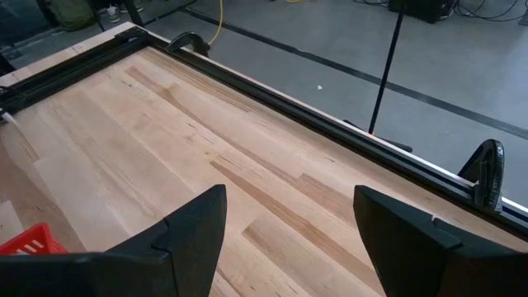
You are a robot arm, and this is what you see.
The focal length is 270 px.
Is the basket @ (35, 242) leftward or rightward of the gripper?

Left.

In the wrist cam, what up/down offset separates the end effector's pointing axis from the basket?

Down: 132 mm.

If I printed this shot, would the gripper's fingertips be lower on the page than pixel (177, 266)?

No.

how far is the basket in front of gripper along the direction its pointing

Around 127 mm.

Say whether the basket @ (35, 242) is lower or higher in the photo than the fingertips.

Lower.

